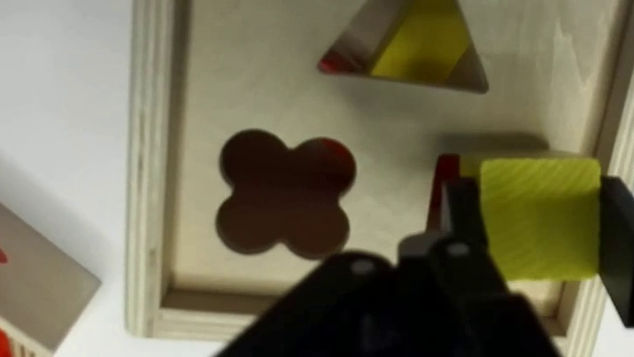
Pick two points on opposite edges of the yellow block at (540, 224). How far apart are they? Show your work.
Physical size ≈ 3.0 cm
Edges: (540, 159), (540, 279)
Size in the image = 279 - 159 = 120 px
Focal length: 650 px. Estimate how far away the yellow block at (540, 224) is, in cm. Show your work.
Depth = focal length × physical size / size in the image = 650 × 3.0 / 120 = 16.2 cm
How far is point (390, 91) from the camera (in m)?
0.183
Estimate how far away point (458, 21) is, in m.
0.180
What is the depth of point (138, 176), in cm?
17.1
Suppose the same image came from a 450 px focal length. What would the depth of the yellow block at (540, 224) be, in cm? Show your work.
Depth = focal length × physical size / size in the image = 450 × 3.0 / 120 = 11.2 cm
